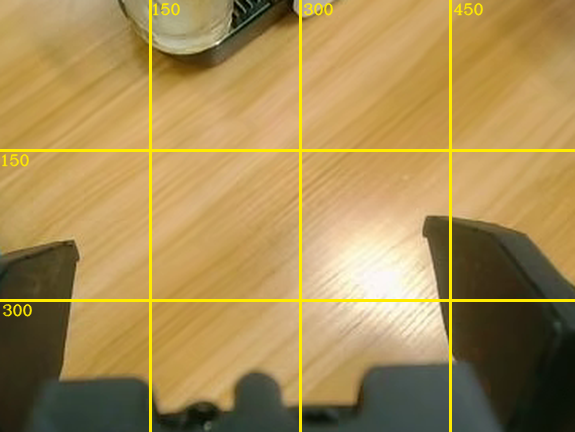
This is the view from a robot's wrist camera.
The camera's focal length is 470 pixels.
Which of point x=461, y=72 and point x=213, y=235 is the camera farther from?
point x=461, y=72

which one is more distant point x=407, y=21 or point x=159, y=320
point x=407, y=21

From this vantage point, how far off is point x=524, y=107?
0.362 metres

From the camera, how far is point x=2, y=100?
0.297 metres

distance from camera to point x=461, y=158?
0.341 metres

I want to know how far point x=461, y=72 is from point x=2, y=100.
0.311 metres

